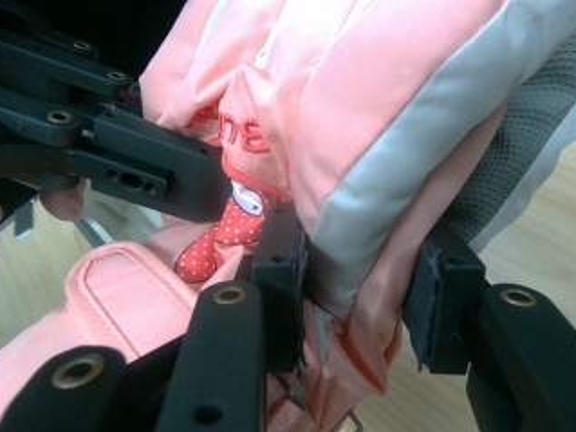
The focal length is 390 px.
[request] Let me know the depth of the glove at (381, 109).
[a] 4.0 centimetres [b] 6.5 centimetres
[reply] [b] 6.5 centimetres
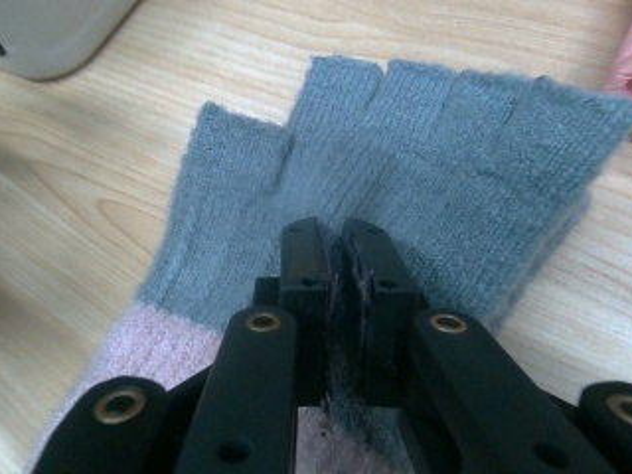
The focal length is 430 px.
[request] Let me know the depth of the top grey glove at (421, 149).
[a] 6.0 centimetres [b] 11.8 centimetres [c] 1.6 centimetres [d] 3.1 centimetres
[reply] [b] 11.8 centimetres
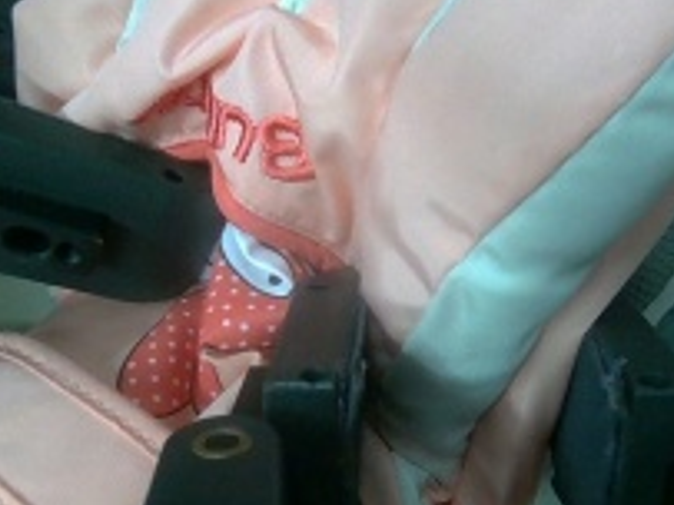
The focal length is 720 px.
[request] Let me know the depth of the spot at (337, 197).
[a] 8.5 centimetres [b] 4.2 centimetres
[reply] [a] 8.5 centimetres
